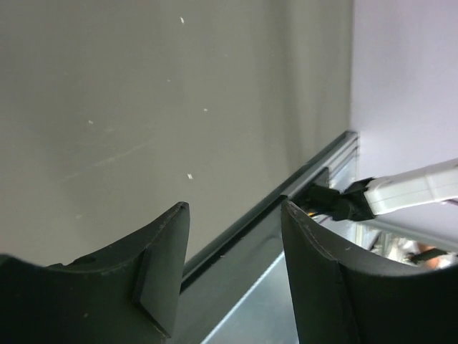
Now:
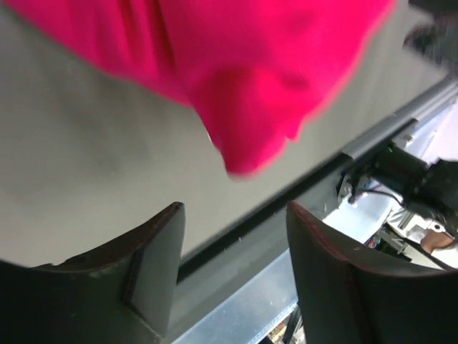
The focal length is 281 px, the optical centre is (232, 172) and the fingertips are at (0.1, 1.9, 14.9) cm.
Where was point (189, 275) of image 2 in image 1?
[185, 289]
